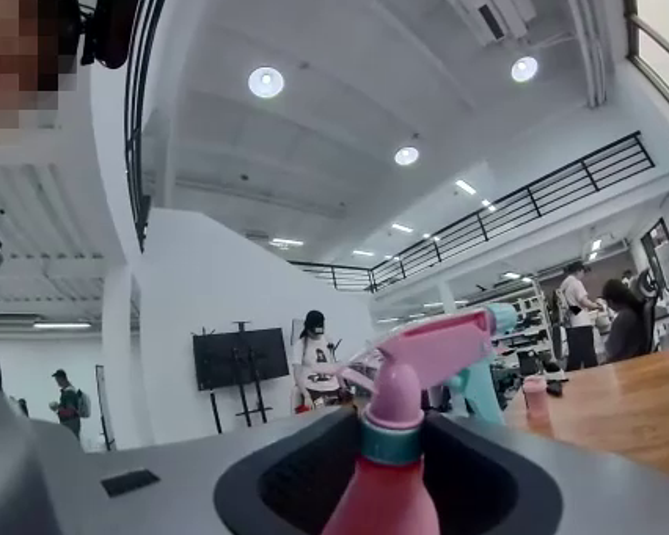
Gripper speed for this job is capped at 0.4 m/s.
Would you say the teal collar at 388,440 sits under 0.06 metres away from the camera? nope
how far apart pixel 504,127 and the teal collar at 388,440 approximately 5.54 metres
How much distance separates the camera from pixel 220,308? approximately 3.10 metres
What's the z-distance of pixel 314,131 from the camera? approximately 3.93 metres
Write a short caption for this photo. Close view inside a busy, high-ceilinged workshop
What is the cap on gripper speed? 0.4 m/s
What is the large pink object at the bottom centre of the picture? A spray bottle
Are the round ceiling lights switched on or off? The round ceiling lights are switched on.
